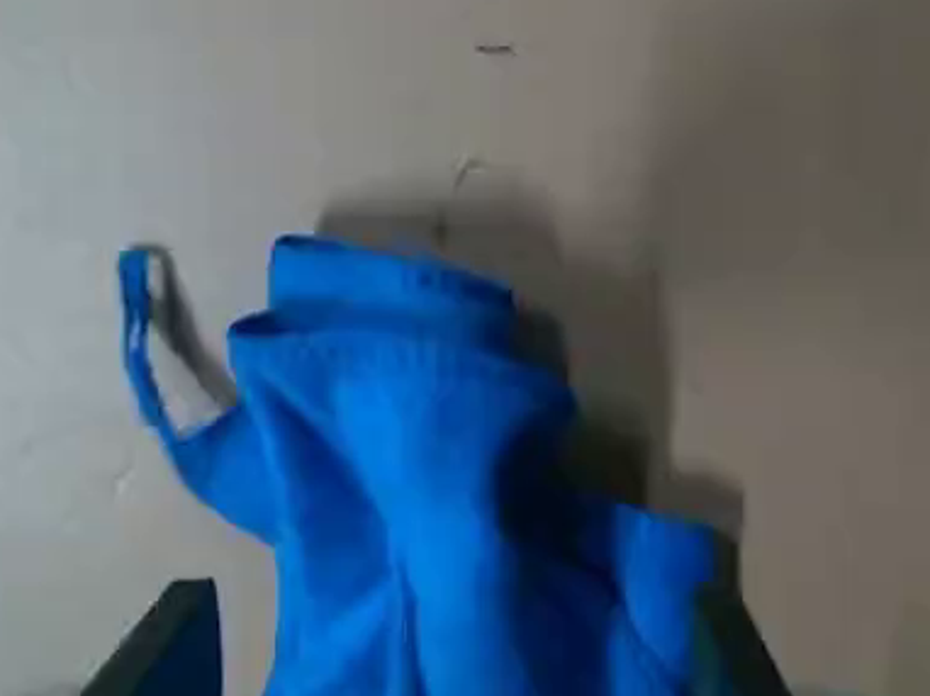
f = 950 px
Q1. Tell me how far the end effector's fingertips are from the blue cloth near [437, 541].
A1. Straight-line range from the fingertips to the blue cloth near [437, 541]: 0.047 m.

